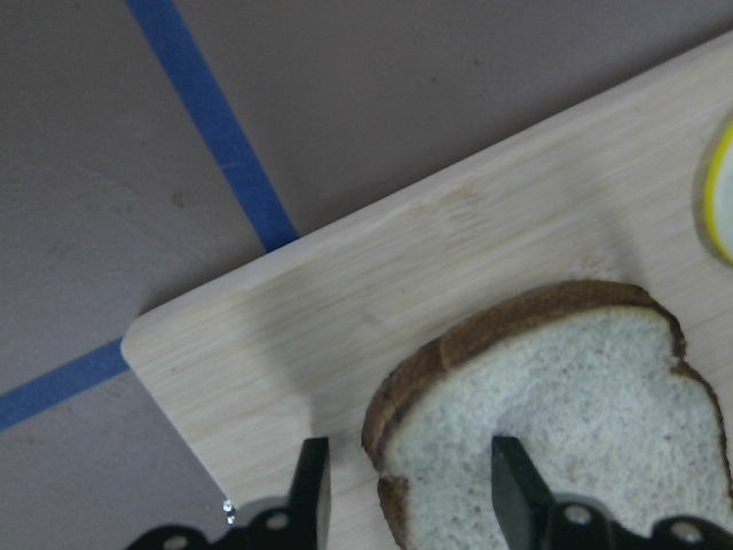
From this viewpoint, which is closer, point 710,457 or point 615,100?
point 615,100

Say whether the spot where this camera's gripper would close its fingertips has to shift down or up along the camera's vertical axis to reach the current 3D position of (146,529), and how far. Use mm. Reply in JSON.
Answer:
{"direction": "down", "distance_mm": 27}

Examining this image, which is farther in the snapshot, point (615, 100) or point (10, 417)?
point (10, 417)

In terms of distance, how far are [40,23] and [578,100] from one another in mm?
137

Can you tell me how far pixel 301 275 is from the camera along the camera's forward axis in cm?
13.9

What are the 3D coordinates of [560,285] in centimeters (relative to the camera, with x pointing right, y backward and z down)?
(5.2, -14.6, 0.3)

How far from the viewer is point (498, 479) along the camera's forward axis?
0.146m

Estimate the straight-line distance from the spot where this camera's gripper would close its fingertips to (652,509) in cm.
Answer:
7.8

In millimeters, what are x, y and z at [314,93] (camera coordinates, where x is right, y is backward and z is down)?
(-14, -137, -47)

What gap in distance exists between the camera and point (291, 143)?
5.54 inches

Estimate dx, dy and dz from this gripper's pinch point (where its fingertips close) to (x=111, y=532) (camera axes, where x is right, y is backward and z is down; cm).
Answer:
(-9.7, -1.5, 2.8)

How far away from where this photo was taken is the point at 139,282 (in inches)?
5.82

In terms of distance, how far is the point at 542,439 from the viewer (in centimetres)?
15.1

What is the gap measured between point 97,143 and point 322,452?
0.327ft

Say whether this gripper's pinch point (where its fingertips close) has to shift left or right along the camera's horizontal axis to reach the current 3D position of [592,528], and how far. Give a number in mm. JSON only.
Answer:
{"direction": "right", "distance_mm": 33}

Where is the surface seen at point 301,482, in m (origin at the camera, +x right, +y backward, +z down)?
(-0.016, -0.129, 0.050)

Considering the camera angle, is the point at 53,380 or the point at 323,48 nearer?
the point at 323,48

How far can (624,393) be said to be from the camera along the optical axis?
14.8cm

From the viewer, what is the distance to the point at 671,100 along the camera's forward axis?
13.6cm

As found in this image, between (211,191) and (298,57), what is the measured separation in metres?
0.041

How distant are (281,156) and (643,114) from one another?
0.094 m

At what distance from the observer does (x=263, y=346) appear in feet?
0.473

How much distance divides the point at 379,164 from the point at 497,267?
0.043m

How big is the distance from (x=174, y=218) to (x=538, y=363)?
10.5 cm

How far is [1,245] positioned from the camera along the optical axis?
14.0 cm
